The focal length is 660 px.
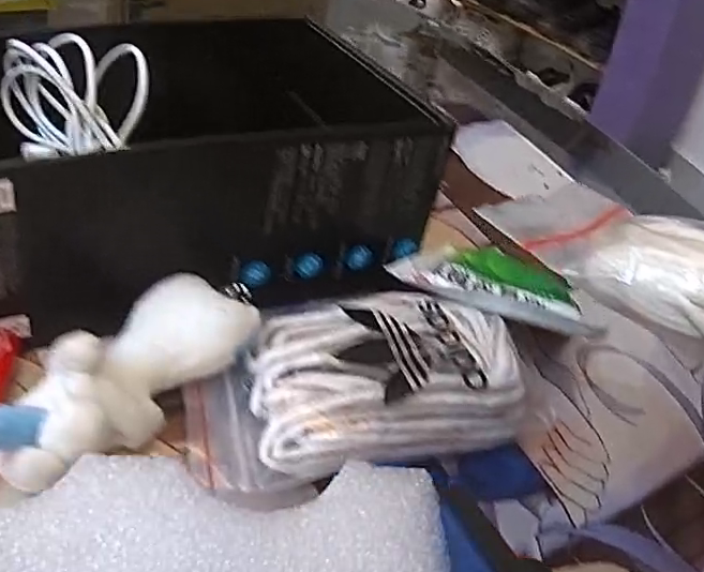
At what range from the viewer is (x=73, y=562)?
3.45 inches

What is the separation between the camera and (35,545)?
0.09 m

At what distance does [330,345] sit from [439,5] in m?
1.99

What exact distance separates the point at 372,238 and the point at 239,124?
0.372 ft

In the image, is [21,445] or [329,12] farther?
[329,12]

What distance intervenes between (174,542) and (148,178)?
0.12m

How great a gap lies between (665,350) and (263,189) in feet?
0.69

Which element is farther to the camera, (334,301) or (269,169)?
(334,301)

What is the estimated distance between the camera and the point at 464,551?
3.88 inches

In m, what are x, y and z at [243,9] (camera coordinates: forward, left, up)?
(0.576, 0.091, 0.261)

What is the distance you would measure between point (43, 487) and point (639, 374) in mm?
243

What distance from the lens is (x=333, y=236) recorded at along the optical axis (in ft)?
0.79

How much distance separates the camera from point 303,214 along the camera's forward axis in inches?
8.92

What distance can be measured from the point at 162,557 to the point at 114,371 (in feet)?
0.28

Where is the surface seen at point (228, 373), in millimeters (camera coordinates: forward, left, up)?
(200, 38, -27)

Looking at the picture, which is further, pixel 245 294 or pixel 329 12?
pixel 329 12

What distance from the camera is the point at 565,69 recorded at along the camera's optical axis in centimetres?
165.7

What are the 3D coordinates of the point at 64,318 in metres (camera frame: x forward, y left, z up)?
(0.202, 0.094, -0.011)

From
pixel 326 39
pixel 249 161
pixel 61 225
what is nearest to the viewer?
pixel 61 225

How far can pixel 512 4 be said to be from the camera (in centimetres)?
162.4

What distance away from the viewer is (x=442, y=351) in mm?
214

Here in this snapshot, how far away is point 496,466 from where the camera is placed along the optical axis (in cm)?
21.6

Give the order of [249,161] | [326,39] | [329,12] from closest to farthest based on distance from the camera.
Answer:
1. [249,161]
2. [326,39]
3. [329,12]
